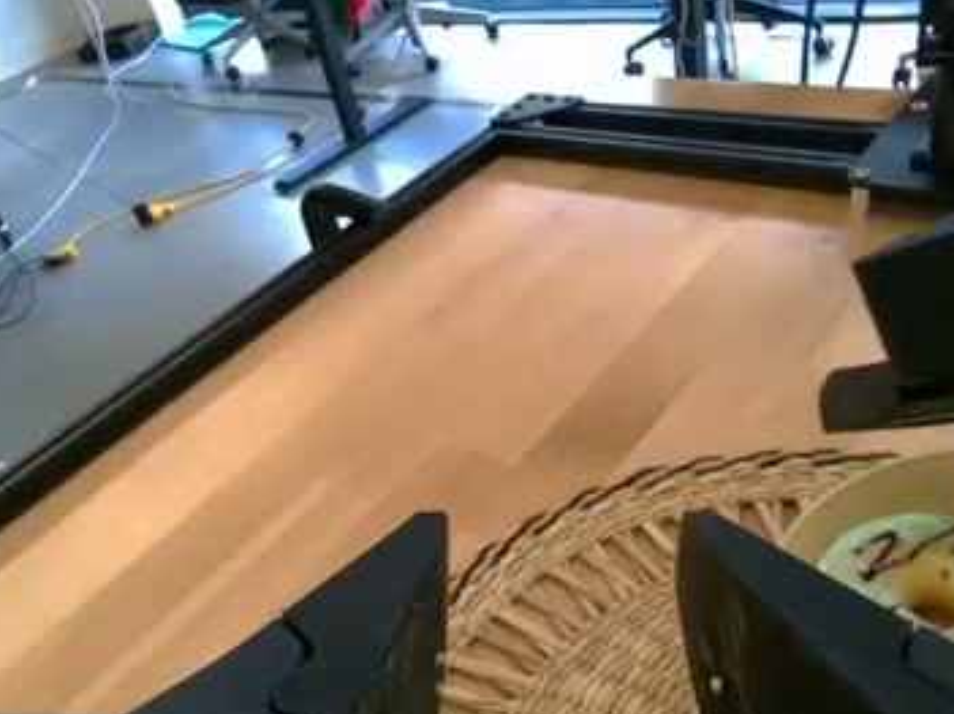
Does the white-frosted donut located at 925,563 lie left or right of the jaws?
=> Right.
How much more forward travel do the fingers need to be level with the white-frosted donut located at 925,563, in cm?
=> 17.7 centimetres.
